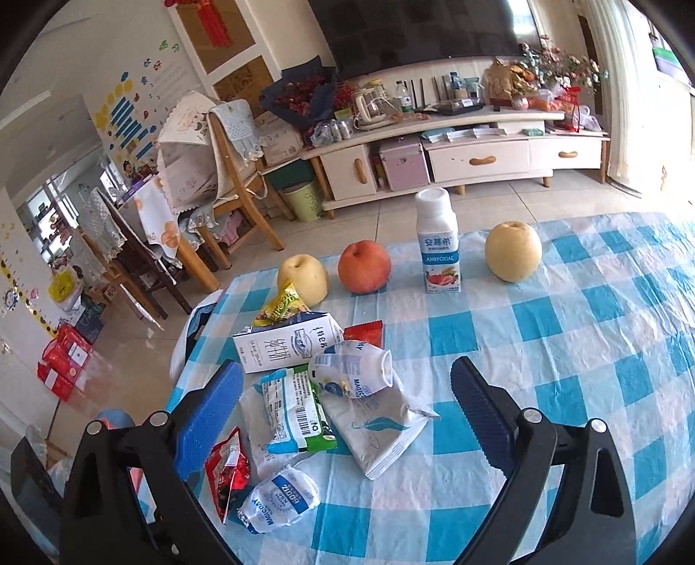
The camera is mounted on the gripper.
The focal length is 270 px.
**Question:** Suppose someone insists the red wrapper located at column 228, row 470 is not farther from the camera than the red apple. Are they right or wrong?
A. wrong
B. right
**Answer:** B.

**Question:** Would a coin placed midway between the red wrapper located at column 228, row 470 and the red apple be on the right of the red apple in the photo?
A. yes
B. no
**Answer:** B.

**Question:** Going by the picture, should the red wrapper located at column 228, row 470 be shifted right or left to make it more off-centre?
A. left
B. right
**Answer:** A.

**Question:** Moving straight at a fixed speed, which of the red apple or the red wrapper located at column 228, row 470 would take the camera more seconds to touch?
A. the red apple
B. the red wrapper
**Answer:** A.

